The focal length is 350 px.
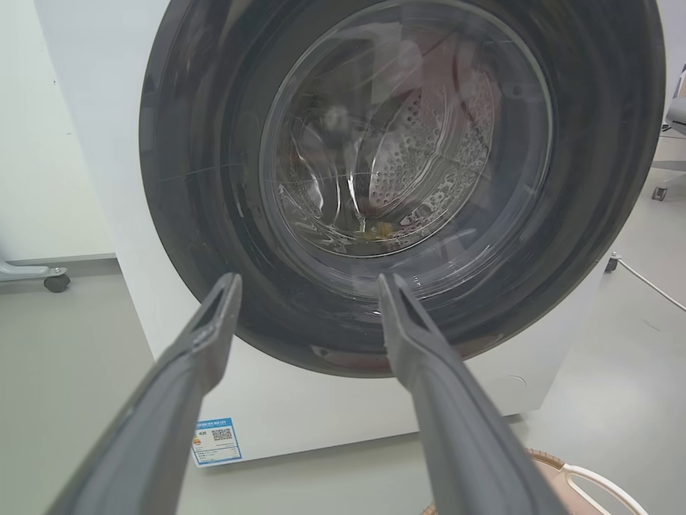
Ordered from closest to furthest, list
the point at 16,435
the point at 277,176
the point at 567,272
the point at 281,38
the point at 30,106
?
1. the point at 281,38
2. the point at 277,176
3. the point at 567,272
4. the point at 16,435
5. the point at 30,106

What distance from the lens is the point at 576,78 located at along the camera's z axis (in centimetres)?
34.3

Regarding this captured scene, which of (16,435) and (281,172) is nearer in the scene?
(281,172)

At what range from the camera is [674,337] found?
960 millimetres

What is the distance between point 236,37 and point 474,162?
0.281 m

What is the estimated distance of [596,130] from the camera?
37.0 cm

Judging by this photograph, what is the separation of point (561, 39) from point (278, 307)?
1.192ft

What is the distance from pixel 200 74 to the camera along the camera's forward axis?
0.869ft

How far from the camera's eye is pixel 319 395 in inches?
19.88

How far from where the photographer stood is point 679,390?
2.626 ft

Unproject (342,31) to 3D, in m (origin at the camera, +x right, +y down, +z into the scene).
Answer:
(0.000, -0.183, 0.289)

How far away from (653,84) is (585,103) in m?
0.061

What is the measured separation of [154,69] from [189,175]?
8.5 centimetres

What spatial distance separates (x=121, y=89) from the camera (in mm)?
281

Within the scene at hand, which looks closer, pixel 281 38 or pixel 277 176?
pixel 281 38

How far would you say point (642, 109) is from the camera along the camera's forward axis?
0.359m

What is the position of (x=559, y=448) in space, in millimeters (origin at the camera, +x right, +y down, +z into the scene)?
(402, 354, 660)

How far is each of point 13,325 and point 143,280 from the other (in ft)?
2.606

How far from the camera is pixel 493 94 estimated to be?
0.368m

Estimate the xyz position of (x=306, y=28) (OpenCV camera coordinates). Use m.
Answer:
(-0.029, -0.180, 0.279)

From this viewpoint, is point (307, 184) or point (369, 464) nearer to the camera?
point (307, 184)

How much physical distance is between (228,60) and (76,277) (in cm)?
108.4

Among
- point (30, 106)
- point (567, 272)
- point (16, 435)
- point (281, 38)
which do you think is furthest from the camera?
point (30, 106)
